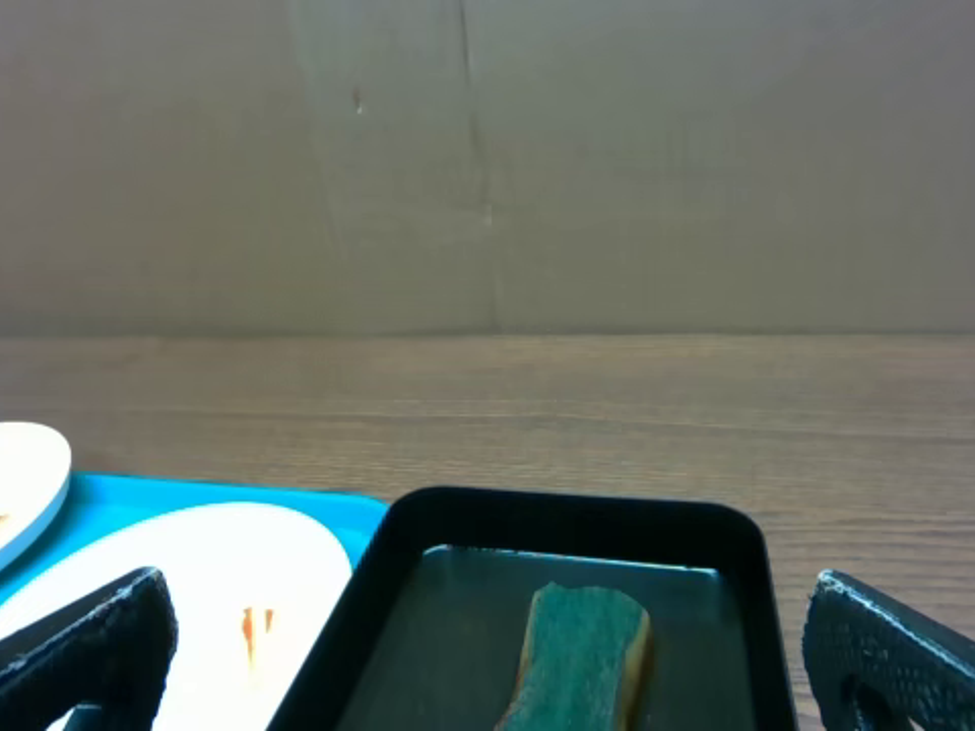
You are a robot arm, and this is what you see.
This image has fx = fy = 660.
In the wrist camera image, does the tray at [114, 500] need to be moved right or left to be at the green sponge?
Right
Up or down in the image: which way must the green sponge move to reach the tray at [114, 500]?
Up
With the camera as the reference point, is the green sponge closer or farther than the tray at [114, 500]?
Closer
